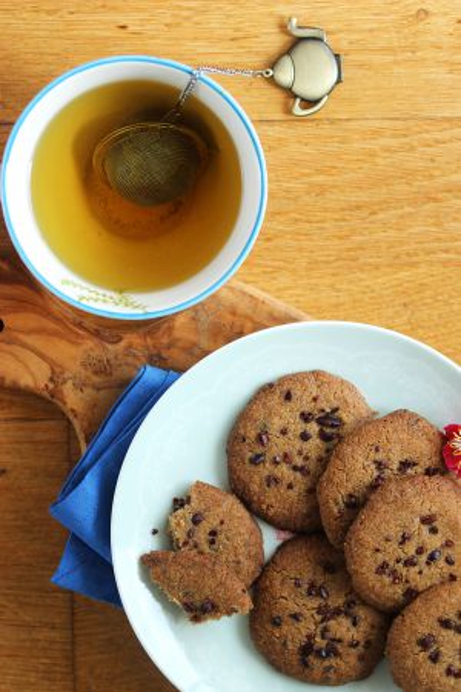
distance camera to the broken cookie half at <197, 585>: 59.1 centimeters.
distance the cookie on plate at <291, 445> to the blue folded napkin at <100, 489>: 8.1 centimeters.
the cookie on plate at <291, 445> camera depth: 60.6 centimeters.
